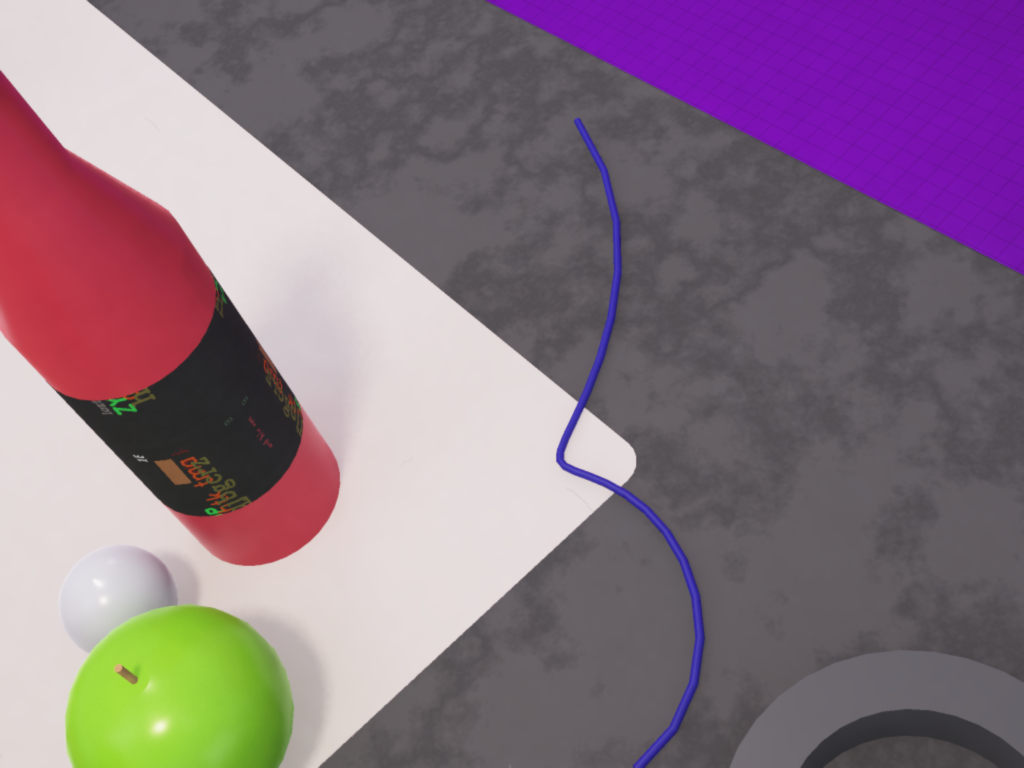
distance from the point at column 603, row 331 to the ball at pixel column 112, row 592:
20.2 cm.
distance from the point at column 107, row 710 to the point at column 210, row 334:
11.6 cm.
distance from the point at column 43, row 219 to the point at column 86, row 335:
3.6 cm.
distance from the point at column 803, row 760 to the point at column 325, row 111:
37.5 cm.
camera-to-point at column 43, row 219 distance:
33.8 cm.
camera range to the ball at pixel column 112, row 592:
43.4 cm.
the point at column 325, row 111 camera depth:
60.2 cm.
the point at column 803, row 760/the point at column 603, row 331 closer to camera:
The point at column 803, row 760.
